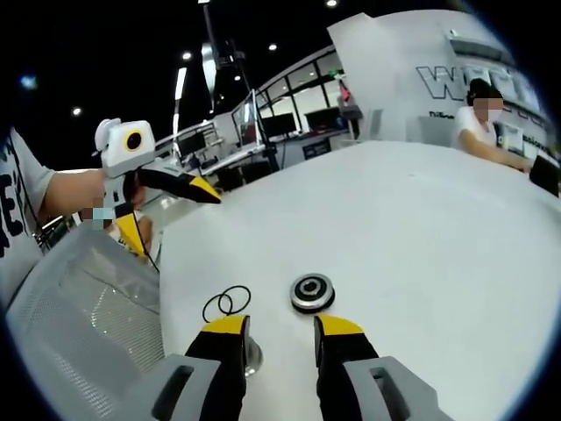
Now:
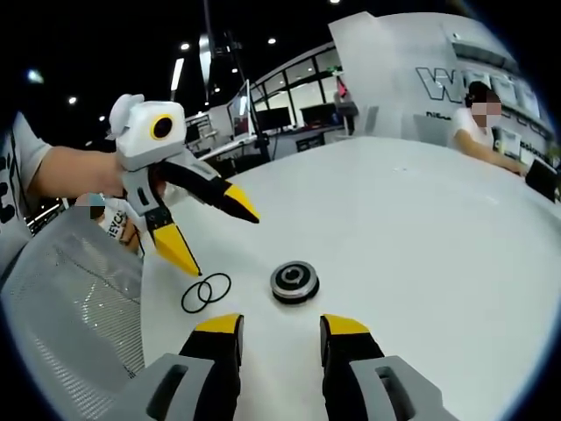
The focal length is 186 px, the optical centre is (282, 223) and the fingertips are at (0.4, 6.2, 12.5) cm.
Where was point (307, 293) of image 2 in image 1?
[324, 304]
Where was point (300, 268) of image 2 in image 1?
[317, 281]
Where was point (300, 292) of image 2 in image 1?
[317, 303]
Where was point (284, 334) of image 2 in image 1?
[302, 341]
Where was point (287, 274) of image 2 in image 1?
[305, 286]
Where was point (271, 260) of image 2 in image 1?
[287, 270]
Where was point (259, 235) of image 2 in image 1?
[273, 246]
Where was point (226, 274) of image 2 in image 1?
[245, 286]
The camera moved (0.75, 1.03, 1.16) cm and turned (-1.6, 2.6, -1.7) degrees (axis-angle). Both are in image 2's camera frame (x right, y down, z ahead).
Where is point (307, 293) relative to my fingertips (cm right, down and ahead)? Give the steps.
Match in image 1: (324, 304)
Lens distortion: small
Without the rotation = (324, 304) rotated by (1.6, -2.6, 1.7) degrees = (312, 298)
Disparity in x = 312 − 307 = 5 px, too small to triangulate
Estimated depth ≈ 14.5 cm
Right of the camera ≈ 2.1 cm
Down from the camera ≈ 5.8 cm
From the fingertips = (right, down, depth) − fingertips = (2.1, 5.8, 14.5) − (0.4, 6.2, 12.5) = (1.7, -0.4, 2.0) cm
Between the fingers? no
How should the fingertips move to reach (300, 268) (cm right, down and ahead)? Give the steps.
Match in image 1: (317, 281)
Lens distortion: small
Without the rotation = (317, 281) rotated by (1.6, -2.6, 1.7) degrees = (306, 276)
Disparity in y = 276 − 268 = 8 px, too small to triangulate
Estimated depth ≈ 16.4 cm
Right of the camera = (x − centre x) × depth ÷ focal length = (300 − 282) × 16.4 ÷ 186 = 1.6 cm
Down from the camera = (y − centre y) × depth ÷ focal length = (268 − 223) × 16.4 ÷ 186 = 4.0 cm
From the fingertips = (right, down, depth) − fingertips = (1.6, 4.0, 16.4) − (0.4, 6.2, 12.5) = (1.2, -2.2, 3.9) cm
Between the fingers? no
